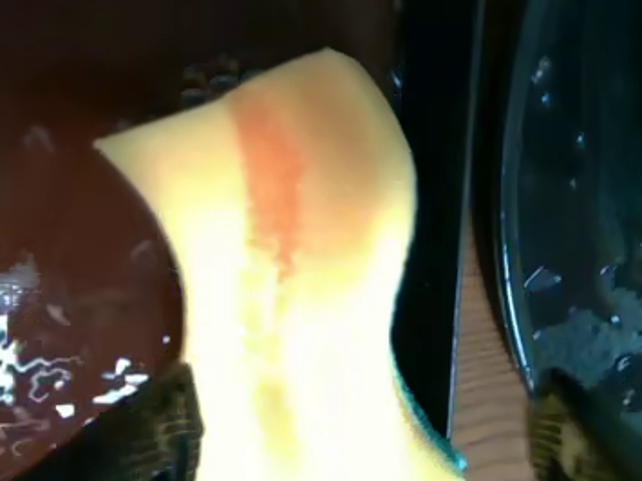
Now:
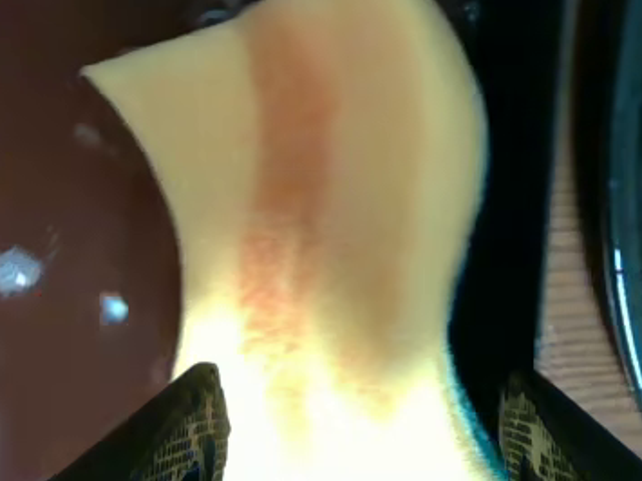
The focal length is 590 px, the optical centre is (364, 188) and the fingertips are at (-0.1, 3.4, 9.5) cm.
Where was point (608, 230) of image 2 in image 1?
[499, 250]
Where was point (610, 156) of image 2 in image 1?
[500, 194]
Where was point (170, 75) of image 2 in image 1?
[169, 144]
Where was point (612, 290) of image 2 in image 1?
[502, 292]
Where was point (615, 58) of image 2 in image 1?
[502, 118]
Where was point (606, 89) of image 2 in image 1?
[498, 146]
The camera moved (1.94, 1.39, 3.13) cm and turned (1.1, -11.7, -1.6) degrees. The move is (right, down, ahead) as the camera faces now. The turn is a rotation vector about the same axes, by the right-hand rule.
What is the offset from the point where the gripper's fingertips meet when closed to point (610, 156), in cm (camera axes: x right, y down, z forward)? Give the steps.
Match in image 1: (500, 194)
Lens distortion: small
Corrected for the turn = (500, 194) rotated by (-1.1, 11.7, 1.6) degrees = (635, 212)
Disparity in y = 212 - 156 = 56 px
Pixels from centre = 212 - 188 = 24 px
Depth = (focal length × move down - pixels from centre × move ahead) / disparity = (590 × 1.39 - 24 × 3.13) / 56 = (820.1 - 75.12) / 56 = 744.98 / 56 = 13.3 cm
Right of the camera = (x - centre x) × depth / focal length = (610 - 364) × 13.3 / 590 = 5.5 cm
Down from the camera = (y - centre y) × depth / focal length = (156 - 188) × 13.3 / 590 = -0.7 cm
Offset = (right, down, depth) - fingertips = (5.5, -0.7, 13.3) - (-0.1, 3.4, 9.5) = (5.6, -4.1, 3.8) cm
Between the fingers? no
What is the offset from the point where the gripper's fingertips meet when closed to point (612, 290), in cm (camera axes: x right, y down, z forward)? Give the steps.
Match in image 1: (502, 292)
Lens distortion: small
Corrected for the turn = (502, 292) rotated by (-1.1, 11.7, 1.6) degrees = (635, 318)
Disparity in y = 318 - 290 = 28 px
Pixels from centre = 318 - 188 = 130 px
Depth = (focal length × move down - pixels from centre × move ahead) / disparity = (590 × 1.39 - 130 × 3.13) / 28 = (820.1 - 406.9) / 28 = 413.2 / 28 = 14.8 cm
Right of the camera = (x - centre x) × depth / focal length = (612 - 364) × 14.8 / 590 = 6.2 cm
Down from the camera = (y - centre y) × depth / focal length = (290 - 188) × 14.8 / 590 = 2.6 cm
Offset = (right, down, depth) - fingertips = (6.2, 2.6, 14.8) - (-0.1, 3.4, 9.5) = (6.3, -0.8, 5.3) cm
Between the fingers? no
